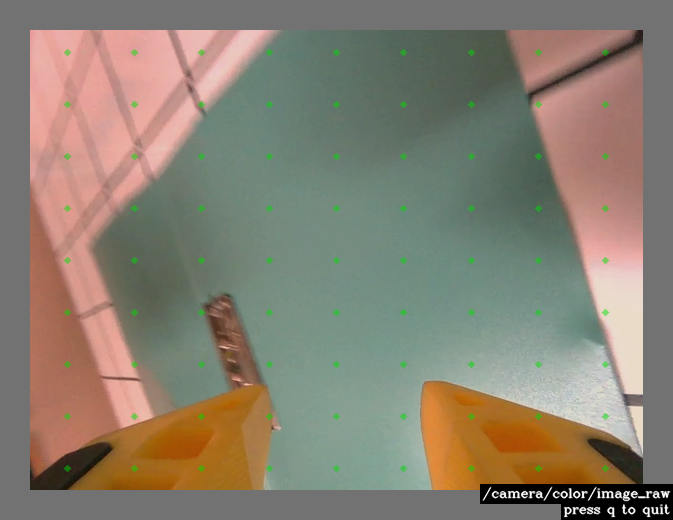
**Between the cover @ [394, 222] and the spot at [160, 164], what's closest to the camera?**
the cover @ [394, 222]

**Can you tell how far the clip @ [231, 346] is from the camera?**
0.278 metres

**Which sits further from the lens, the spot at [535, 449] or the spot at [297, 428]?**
the spot at [297, 428]

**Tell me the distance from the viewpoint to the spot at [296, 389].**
0.236 metres

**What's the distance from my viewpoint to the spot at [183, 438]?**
0.071 metres

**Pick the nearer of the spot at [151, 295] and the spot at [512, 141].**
the spot at [512, 141]

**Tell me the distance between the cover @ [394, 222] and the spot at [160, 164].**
0.207 metres

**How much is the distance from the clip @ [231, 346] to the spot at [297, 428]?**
0.076 metres

